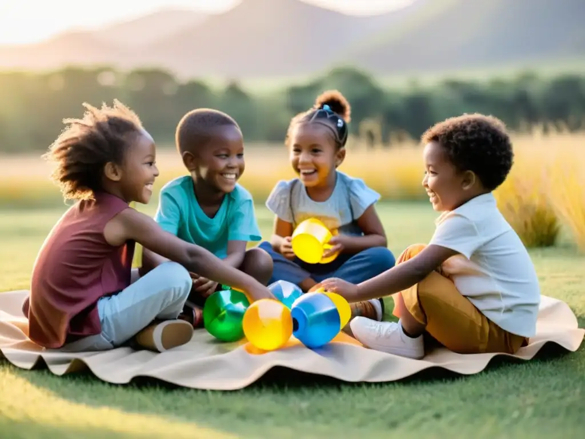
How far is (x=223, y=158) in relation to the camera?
3.16 metres

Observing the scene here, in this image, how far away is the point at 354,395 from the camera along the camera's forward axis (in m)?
2.15

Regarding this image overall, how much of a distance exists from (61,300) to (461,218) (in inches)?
60.2

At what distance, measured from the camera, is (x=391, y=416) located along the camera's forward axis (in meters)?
1.96

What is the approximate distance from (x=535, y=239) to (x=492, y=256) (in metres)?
3.41

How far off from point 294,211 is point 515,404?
1.84 m

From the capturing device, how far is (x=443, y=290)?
246 centimetres

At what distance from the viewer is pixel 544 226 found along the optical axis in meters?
5.63

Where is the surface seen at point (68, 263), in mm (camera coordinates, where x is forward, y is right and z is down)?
(2539, -847, 167)

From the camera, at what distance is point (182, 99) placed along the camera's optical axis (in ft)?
38.3

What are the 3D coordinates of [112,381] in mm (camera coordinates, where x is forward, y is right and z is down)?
(2250, -604, 542)

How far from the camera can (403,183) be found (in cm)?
942

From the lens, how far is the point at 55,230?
2.66 metres

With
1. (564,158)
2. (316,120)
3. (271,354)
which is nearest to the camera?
(271,354)

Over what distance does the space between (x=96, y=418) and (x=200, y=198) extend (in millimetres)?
1554

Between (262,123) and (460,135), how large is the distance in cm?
943

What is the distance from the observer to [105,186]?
266 cm

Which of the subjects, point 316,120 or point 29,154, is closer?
point 316,120

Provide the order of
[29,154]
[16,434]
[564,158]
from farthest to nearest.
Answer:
1. [29,154]
2. [564,158]
3. [16,434]

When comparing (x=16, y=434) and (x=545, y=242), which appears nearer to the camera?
(x=16, y=434)

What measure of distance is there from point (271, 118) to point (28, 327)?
966cm

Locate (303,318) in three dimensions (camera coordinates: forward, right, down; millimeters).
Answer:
(2498, 41, 368)

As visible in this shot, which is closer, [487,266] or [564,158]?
[487,266]
